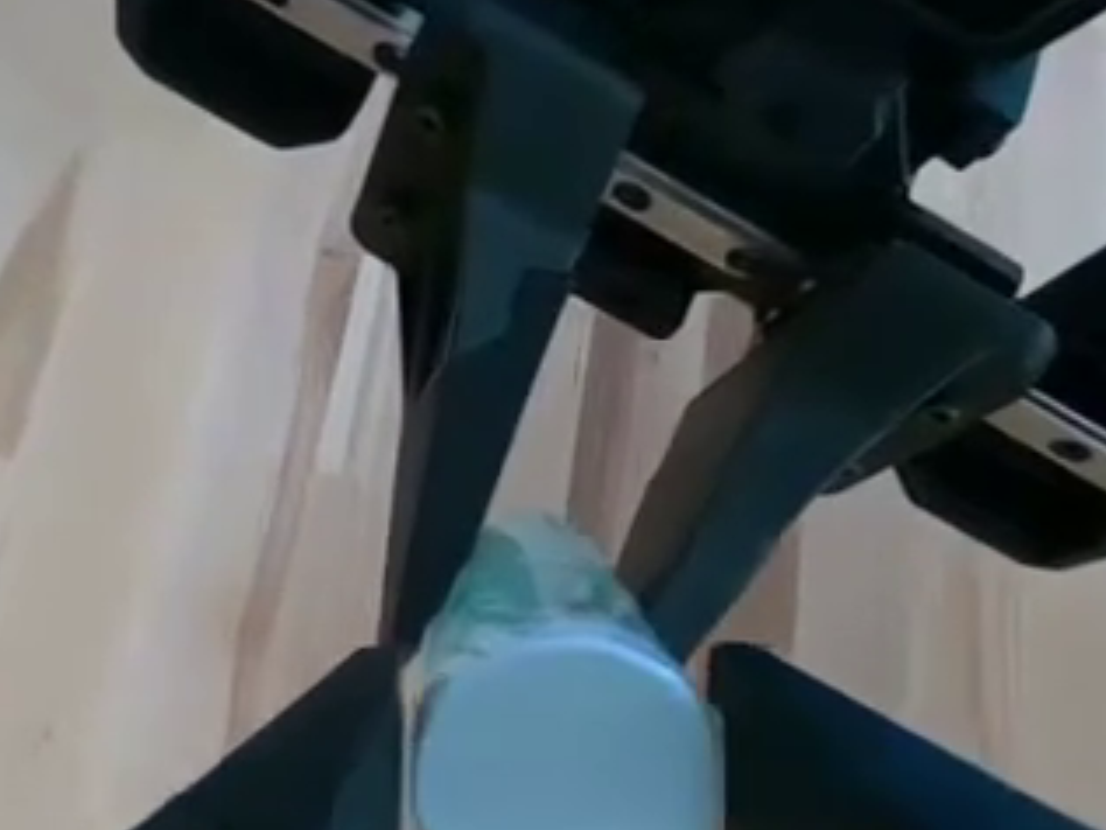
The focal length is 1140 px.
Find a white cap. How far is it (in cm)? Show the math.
Location: (551, 782)
Opposite edges: (414, 775), (719, 775)
Size in pixels = 719 - 414 = 305 px
True size ~ 2.6 cm
Distance = focal length * true size / size in pixels = 1140 * 2.6 / 305 = 9.7 cm
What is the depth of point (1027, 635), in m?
0.413
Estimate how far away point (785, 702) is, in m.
0.091
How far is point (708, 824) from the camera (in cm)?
9.7
